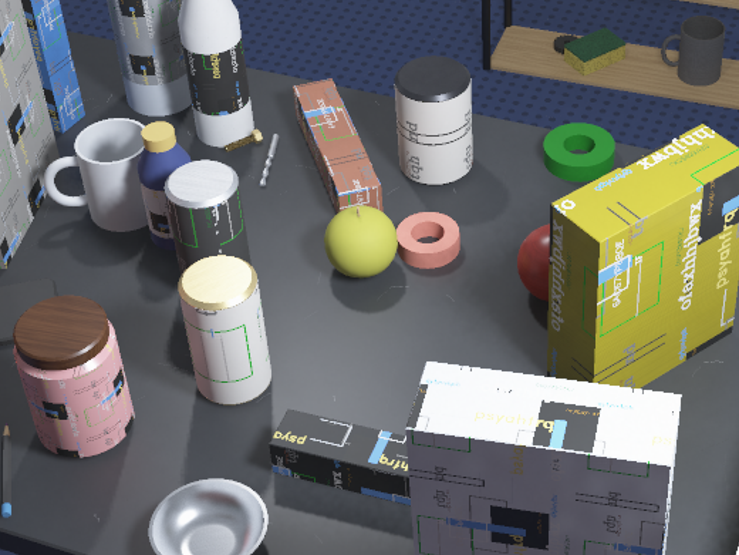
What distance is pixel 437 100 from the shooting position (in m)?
1.54

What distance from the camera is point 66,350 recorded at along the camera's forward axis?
1297 mm

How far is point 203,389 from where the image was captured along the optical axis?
4.601 ft

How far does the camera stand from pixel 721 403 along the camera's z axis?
1.37 metres

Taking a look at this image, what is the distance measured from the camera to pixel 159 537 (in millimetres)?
1283

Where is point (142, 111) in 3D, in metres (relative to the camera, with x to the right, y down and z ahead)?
(-0.240, -0.176, 1.725)

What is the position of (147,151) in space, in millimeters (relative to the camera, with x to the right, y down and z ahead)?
(-206, -116, 1503)

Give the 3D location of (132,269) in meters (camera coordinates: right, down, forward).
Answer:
(-0.225, -0.007, 1.546)

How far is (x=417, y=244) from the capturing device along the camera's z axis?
151.9 centimetres

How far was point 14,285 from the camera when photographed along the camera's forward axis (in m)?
1.53

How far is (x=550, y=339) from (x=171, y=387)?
0.34m

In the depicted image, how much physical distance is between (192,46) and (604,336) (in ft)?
1.77

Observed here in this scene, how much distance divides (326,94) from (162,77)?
173 millimetres

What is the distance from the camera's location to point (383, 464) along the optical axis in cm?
129.7

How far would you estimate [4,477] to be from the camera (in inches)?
53.23
